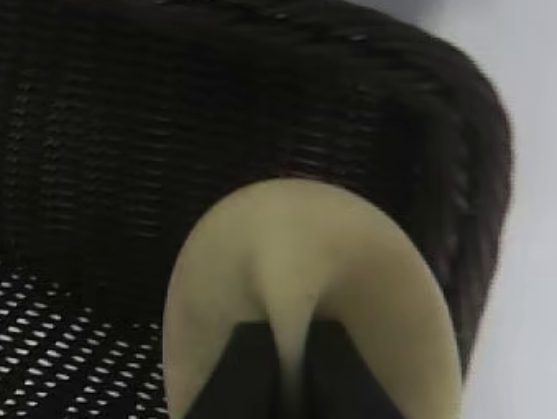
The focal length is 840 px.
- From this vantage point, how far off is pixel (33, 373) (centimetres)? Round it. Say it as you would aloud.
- thirty-four centimetres
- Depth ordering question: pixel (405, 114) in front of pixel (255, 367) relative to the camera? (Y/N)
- N
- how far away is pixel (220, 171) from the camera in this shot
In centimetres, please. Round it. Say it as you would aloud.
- thirty-four centimetres
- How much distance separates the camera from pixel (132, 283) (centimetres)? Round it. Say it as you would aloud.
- thirty-six centimetres
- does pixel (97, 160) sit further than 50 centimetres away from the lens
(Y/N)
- N
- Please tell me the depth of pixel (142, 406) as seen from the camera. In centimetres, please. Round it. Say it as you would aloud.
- thirty-three centimetres
